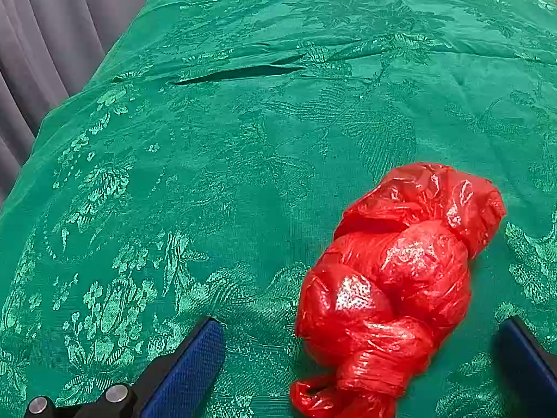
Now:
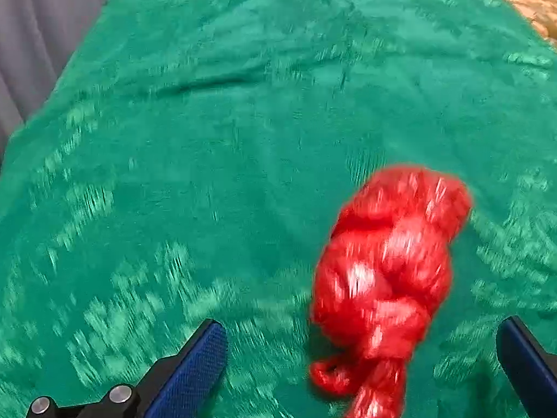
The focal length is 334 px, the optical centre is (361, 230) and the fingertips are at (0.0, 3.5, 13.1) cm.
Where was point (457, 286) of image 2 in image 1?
[477, 308]
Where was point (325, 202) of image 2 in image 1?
[340, 201]
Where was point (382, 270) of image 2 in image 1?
[380, 282]
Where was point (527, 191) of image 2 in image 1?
out of view
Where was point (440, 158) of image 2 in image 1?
[478, 160]
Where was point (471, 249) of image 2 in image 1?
[502, 266]
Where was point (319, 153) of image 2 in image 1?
[343, 148]
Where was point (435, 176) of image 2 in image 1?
[461, 177]
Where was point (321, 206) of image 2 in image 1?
[336, 204]
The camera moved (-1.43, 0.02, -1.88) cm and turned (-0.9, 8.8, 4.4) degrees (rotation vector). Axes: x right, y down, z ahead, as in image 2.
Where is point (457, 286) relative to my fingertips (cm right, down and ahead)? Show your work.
Same point in image 1: (477, 308)
Lens distortion: too large to triangulate
Depth ≈ 14.2 cm
Right of the camera = (x - centre x) · depth / focal length = (457 - 361) · 14.2 / 334 = 4.1 cm
Down from the camera = (y - centre y) · depth / focal length = (286 - 230) · 14.2 / 334 = 2.4 cm
Offset = (right, down, depth) - fingertips = (4.1, 2.4, 14.2) - (0.0, 3.5, 13.1) = (4.1, -1.1, 1.1) cm
Between the fingers? maybe
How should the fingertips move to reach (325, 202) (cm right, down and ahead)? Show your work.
Same point in image 1: (340, 201)
Lens distortion: small
With the camera's turn undone = (340, 201) rotated by (0.9, -8.8, -4.4) degrees = (285, 199)
Shift in x = 285 - 325 = -40 px
Pixels from centre = 285 - 361 = -76 px
Depth = (focal length · move right - pixels from centre · move ahead) / shift = (334 · (-1.43) - (-76) · (-1.88)) / (-40) = (-477.62 - 142.88) / (-40) = -620.5 / (-40) = 15.5 cm
Right of the camera = (x - centre x) · depth / focal length = (325 - 361) · 15.5 / 334 = -1.7 cm
Down from the camera = (y - centre y) · depth / focal length = (202 - 230) · 15.5 / 334 = -1.3 cm
Offset = (right, down, depth) - fingertips = (-1.7, -1.3, 15.5) - (0.0, 3.5, 13.1) = (-1.7, -4.8, 2.4) cm
Between the fingers? no
